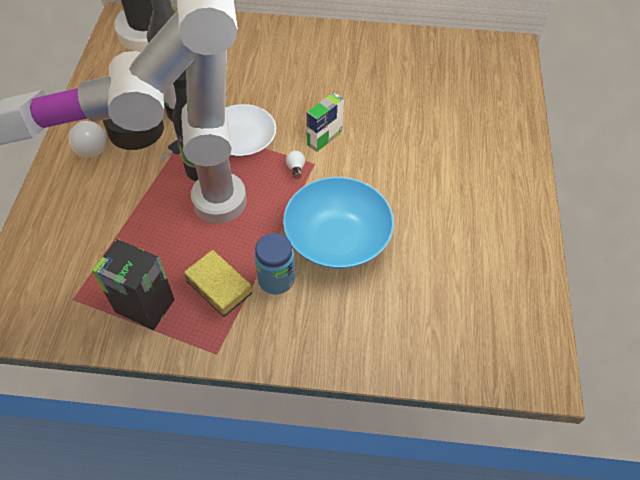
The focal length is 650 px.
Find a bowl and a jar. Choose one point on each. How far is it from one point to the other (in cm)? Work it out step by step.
Bowl: pixel (338, 222), depth ≈ 113.3 cm
Jar: pixel (274, 263), depth ≈ 97.5 cm
Offset in the image plane ≈ 12.1 cm
Depth offset = 113.3 - 97.5 = 15.8 cm
Straight-line distance = √(offset in the image plane² + depth offset²) = √(12.1² + 15.8²) = 19.9 cm
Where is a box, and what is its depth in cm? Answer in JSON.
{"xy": [134, 283], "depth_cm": 91.3}
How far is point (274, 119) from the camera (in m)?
1.274
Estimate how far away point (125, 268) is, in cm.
92.7
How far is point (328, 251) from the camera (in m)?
1.099
